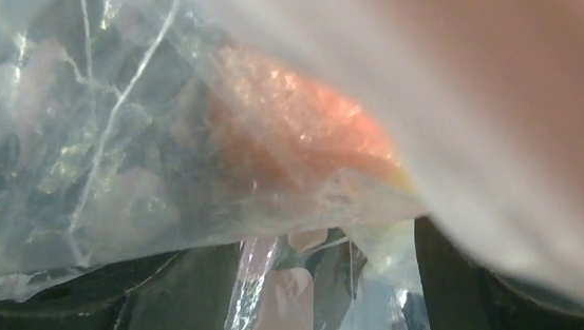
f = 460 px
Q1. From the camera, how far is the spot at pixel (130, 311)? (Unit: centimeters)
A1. Around 7.3 centimeters.

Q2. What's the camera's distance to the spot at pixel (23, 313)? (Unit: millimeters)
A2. Around 52 millimeters.

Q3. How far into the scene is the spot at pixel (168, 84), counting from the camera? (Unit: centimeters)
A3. Around 11.7 centimeters.

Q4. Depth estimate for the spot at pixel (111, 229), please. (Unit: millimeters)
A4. Around 117 millimeters.

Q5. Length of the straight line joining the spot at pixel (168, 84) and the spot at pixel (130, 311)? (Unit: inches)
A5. Around 2.4 inches.

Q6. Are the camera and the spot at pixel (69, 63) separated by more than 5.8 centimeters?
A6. Yes.

